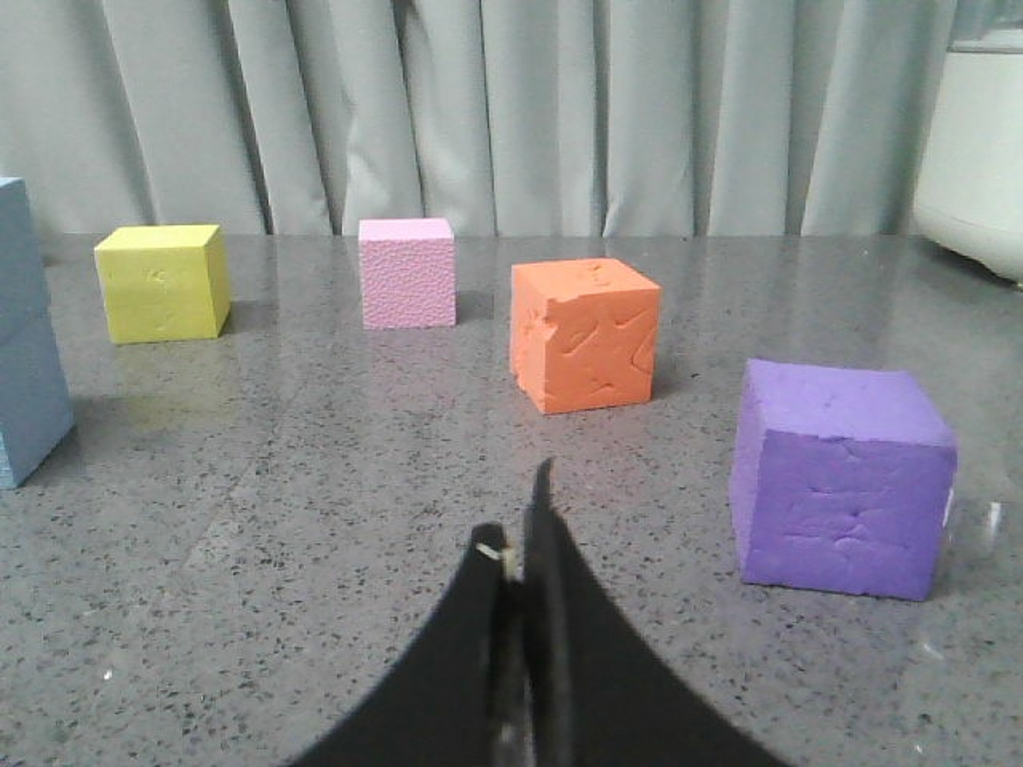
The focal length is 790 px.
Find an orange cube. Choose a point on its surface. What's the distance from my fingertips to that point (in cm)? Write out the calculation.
Where the fingertips would meet: pixel (527, 580), depth ≈ 11.7 cm
Orange cube: pixel (587, 334), depth ≈ 38.2 cm
Forward = object depth - fingertip depth = 38.2 - 11.7 = 26.5 cm
Right of the fingertips ≈ 3.6 cm
Down from the fingertips ≈ -4.7 cm
Total distance = √(forward² + right² + down²) = √(26.5² + 3.6² + (-4.7)²) = 27.2 cm
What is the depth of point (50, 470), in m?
0.34
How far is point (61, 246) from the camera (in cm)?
72.1
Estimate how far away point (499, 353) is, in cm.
47.3
